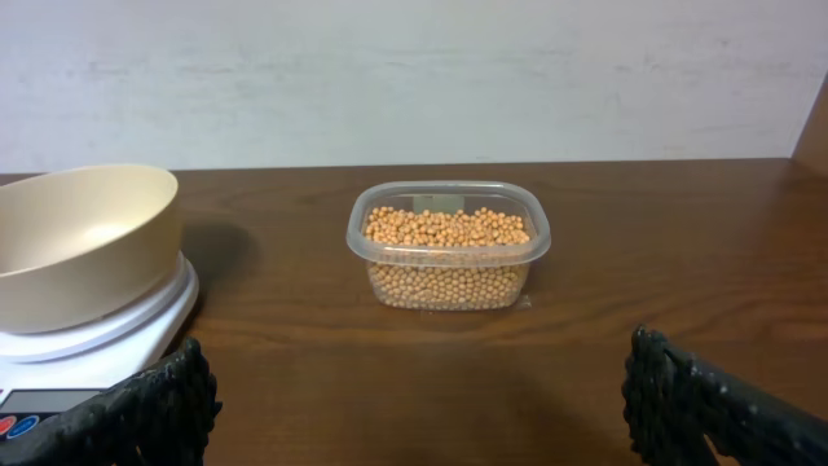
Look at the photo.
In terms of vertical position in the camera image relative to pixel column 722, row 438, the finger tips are further up.
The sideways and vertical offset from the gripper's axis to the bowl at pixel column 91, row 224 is 0.290 m left and 0.080 m down.
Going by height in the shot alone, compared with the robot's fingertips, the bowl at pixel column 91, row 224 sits higher.
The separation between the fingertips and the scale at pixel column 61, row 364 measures 0.307 m.
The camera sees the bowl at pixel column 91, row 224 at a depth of 0.376 m.
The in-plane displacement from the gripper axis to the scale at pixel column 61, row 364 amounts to 0.238 m left and 0.129 m down.
